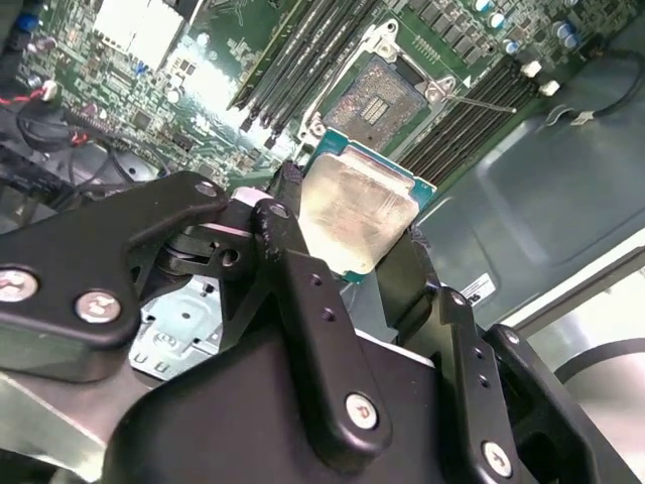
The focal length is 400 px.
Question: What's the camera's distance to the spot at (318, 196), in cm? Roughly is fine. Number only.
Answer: 14

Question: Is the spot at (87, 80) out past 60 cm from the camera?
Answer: no

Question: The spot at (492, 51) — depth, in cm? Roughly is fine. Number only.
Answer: 27

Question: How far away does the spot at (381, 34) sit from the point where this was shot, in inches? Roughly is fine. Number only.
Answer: 10

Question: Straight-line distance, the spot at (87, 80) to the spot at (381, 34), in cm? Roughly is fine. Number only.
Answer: 21

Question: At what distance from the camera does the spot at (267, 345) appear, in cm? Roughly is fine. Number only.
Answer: 7

